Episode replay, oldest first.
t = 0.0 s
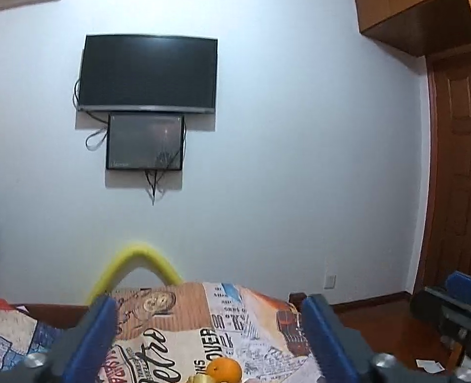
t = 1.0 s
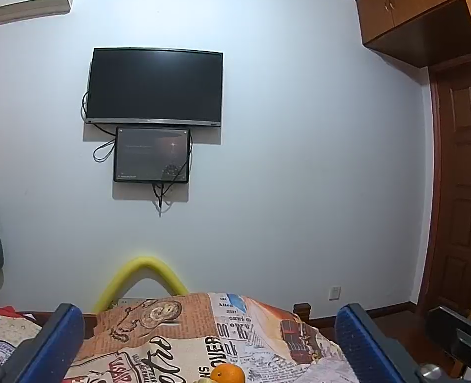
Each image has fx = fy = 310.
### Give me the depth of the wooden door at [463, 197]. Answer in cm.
~176 centimetres

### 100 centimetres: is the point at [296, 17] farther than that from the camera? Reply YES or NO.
YES

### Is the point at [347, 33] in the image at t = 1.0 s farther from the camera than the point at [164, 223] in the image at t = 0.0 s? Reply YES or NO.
YES

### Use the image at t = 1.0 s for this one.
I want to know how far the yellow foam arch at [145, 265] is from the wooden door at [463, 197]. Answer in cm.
~220 centimetres

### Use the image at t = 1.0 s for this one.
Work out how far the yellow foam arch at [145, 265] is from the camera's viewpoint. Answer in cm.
~158 centimetres

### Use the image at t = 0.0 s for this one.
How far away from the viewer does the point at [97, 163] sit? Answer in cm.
~150 centimetres

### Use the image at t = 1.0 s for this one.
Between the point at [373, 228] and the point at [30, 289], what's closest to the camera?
the point at [30, 289]

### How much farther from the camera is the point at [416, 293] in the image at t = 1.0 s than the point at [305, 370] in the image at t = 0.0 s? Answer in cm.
160 centimetres

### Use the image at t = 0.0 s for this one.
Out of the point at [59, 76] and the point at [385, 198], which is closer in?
the point at [59, 76]

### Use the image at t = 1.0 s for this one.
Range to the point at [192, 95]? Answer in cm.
~158 centimetres

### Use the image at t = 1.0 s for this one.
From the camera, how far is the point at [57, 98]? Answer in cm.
~145 centimetres

